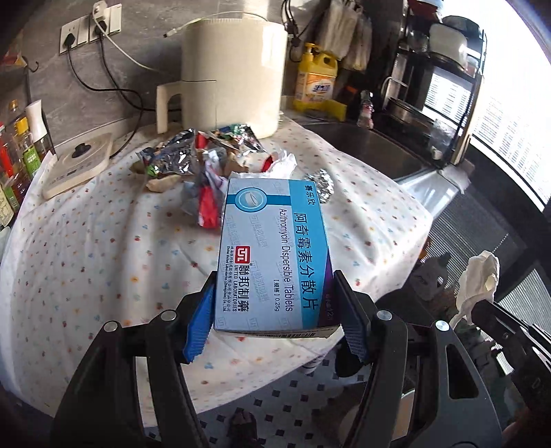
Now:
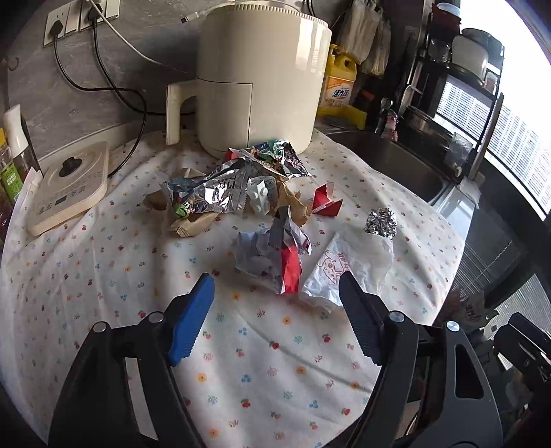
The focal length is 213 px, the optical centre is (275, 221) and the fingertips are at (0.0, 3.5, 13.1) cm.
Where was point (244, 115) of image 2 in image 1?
[211, 106]
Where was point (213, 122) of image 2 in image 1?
[190, 113]
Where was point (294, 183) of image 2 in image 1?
[251, 157]
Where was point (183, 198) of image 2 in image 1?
[149, 161]
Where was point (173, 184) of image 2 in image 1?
[143, 152]
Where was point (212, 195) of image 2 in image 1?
[172, 160]
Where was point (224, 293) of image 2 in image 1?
[170, 227]
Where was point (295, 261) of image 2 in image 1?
[209, 198]
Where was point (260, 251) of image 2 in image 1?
[192, 194]
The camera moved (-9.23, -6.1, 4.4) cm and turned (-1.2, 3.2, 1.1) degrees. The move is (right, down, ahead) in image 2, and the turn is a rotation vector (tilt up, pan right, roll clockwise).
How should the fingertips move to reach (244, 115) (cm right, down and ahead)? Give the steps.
Match in image 1: (211, 106)
Lens distortion: too large to triangulate
Depth: about 27.2 cm
Right of the camera: about -4.4 cm
Down from the camera: about -14.9 cm
Offset = (right, down, depth) - fingertips = (-4.4, -14.9, 27.2) - (0.0, 3.5, 13.1) = (-4.4, -18.4, 14.1) cm
Would the fingertips close on that exact spot? no
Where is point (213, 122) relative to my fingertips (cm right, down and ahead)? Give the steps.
Match in image 1: (190, 113)
Lens distortion: too large to triangulate
Depth: about 28.7 cm
Right of the camera: about -9.3 cm
Down from the camera: about -14.9 cm
Offset = (right, down, depth) - fingertips = (-9.3, -14.9, 28.7) - (0.0, 3.5, 13.1) = (-9.3, -18.4, 15.6) cm
Would the fingertips close on that exact spot? no
